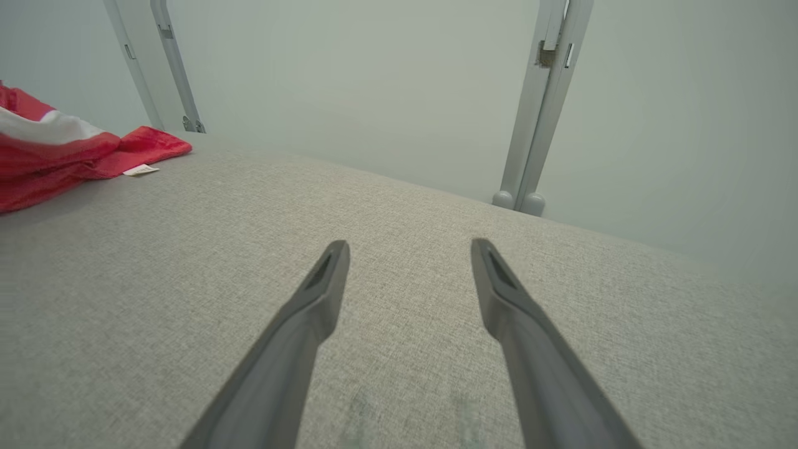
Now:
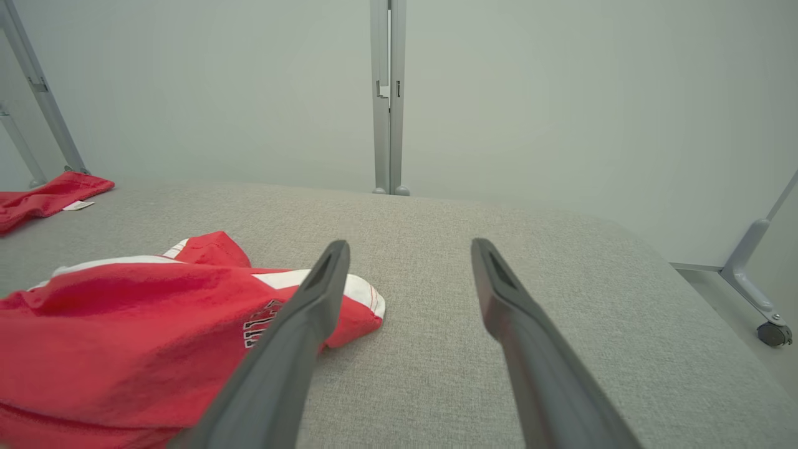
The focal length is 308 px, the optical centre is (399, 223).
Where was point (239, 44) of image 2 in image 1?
out of view
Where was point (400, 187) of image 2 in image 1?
[533, 194]
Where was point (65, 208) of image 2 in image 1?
[126, 172]
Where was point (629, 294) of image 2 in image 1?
out of view
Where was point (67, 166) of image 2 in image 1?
[185, 116]
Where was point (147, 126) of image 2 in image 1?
[255, 83]
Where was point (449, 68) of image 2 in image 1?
[663, 29]
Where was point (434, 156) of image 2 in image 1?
[599, 160]
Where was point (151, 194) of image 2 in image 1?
[224, 168]
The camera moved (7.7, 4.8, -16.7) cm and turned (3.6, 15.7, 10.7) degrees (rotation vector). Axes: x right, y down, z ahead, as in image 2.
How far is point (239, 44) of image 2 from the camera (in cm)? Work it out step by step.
Same point in image 1: out of view, so can't triangulate
Depth ≈ 67.9 cm
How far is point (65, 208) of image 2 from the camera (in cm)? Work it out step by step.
Same point in image 1: (126, 172)
Lens distortion: too large to triangulate
Depth ≈ 41.1 cm
